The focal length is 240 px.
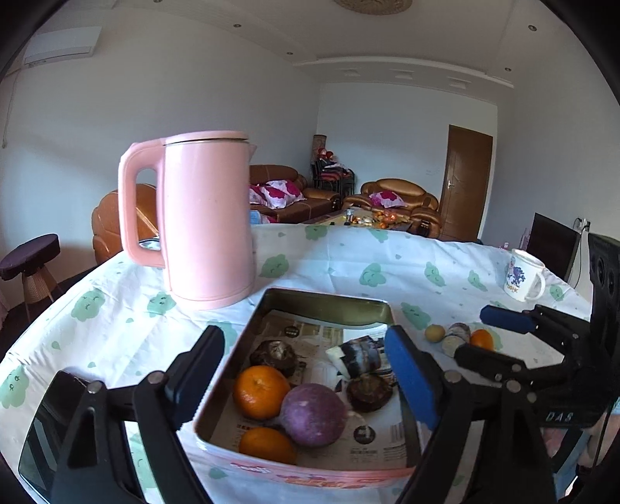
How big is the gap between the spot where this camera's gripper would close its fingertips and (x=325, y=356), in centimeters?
12.9

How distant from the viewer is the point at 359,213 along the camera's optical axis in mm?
2388

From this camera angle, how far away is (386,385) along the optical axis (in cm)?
18.0

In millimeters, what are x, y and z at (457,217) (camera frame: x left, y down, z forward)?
(-2829, -879, 3617)

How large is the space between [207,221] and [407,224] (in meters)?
2.35

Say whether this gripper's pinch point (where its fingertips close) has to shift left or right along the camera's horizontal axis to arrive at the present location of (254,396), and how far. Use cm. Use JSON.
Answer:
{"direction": "left", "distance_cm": 3.6}

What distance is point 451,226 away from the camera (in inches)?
147.10

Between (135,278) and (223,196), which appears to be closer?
(223,196)

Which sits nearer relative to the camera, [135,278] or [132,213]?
[132,213]

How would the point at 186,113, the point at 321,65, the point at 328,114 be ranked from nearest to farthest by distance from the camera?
the point at 186,113 → the point at 321,65 → the point at 328,114

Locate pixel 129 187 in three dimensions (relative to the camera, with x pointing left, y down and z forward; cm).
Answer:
(20.8, -9.4, 21.6)

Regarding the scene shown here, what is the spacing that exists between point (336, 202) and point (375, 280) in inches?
133.67

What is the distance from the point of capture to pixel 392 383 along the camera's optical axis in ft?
0.64

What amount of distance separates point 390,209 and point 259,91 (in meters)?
2.60

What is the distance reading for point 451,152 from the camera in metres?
3.29

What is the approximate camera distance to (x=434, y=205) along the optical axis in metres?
3.40

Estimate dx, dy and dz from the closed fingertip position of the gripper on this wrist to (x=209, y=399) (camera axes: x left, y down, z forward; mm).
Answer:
(64, 56, 3)

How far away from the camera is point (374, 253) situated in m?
0.45

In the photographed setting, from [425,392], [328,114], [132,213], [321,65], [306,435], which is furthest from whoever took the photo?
[328,114]

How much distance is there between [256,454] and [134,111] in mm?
2623

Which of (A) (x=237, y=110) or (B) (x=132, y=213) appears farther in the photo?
(A) (x=237, y=110)

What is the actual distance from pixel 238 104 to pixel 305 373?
3.35m

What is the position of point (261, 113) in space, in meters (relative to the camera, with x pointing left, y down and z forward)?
(0.623, -2.249, 2.955)

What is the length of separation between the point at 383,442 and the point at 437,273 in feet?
1.29

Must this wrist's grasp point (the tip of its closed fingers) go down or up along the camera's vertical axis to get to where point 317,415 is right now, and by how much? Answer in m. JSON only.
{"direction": "down", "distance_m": 0.062}

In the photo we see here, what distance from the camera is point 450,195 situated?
140.55 inches

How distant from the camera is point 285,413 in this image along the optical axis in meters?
0.14
